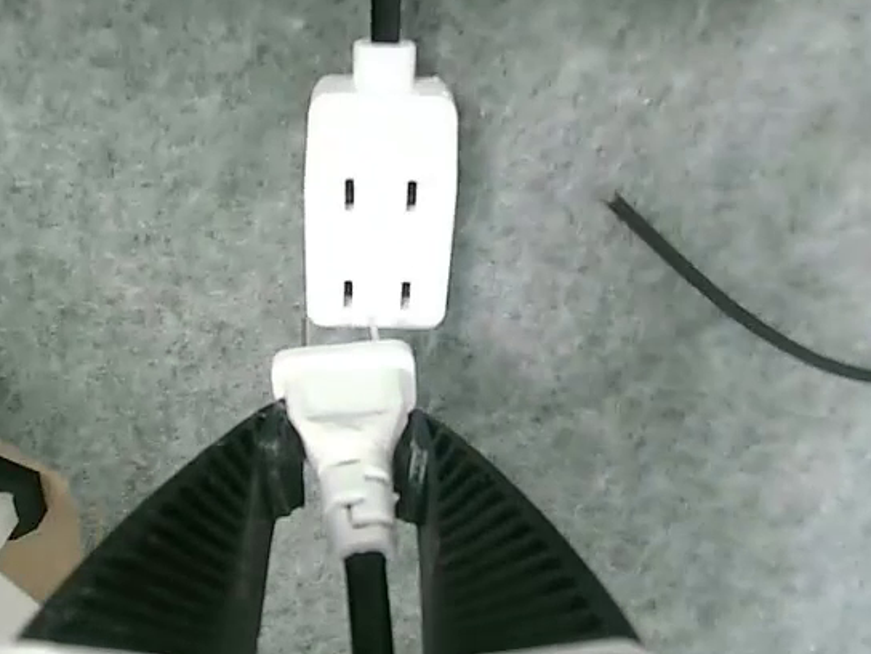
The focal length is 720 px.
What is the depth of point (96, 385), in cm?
17.9
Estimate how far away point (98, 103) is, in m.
0.152
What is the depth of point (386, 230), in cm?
14.2
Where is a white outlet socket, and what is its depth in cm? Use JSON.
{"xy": [380, 254], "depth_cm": 14.4}
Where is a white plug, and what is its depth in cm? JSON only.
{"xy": [345, 387], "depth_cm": 12.4}
